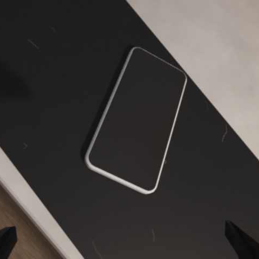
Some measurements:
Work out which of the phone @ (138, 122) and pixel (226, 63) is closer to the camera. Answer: That would be the phone @ (138, 122).
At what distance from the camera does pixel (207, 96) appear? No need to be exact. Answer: Pixel (207, 96) sits about 0.36 m away.
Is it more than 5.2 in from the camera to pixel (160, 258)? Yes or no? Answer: yes
